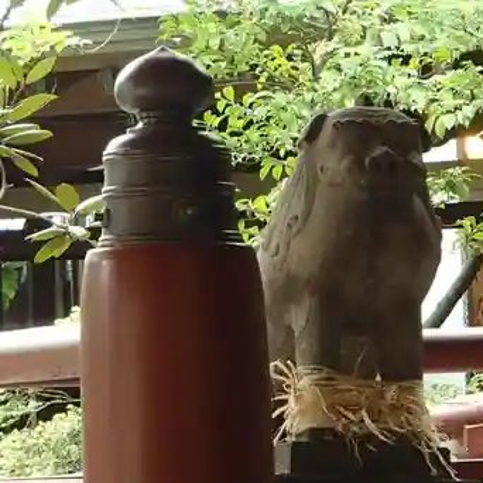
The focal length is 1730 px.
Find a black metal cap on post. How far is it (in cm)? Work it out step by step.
Pixel: (165, 158)
Opposite edges: (161, 47), (170, 240)
Apparent size = sqrt((170 - 161)**2 + (240 - 47)**2) = 193 px
Physical size ~ 33.4 cm
Depth = focal length * physical size / apparent size = 1730 * 33.4 / 193 = 299.4 cm
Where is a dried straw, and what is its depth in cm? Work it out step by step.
Pixel: (355, 408)
Opposite edges: (273, 377), (439, 434)
Apparent size = sqrt((439 - 273)**2 + (434 - 377)**2) = 176 px
Physical size ~ 37.7 cm
Depth = focal length * physical size / apparent size = 1730 * 37.7 / 176 = 370.6 cm
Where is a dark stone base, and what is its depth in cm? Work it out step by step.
Pixel: (356, 458)
Opposite edges: (274, 455), (448, 462)
Apparent size = sqrt((448 - 274)**2 + (462 - 455)**2) = 174 px
Physical size ~ 36.8 cm
Depth = focal length * physical size / apparent size = 1730 * 36.8 / 174 = 365.9 cm
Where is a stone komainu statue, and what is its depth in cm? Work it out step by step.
Pixel: (352, 249)
Opposite edges: (343, 373), (366, 108)
Apparent size = sqrt((366 - 343)**2 + (373 - 108)**2) = 266 px
Physical size ~ 57.4 cm
Depth = focal length * physical size / apparent size = 1730 * 57.4 / 266 = 373.3 cm
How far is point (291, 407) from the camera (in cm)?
373.5
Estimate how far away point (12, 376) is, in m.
4.31
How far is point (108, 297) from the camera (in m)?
2.99
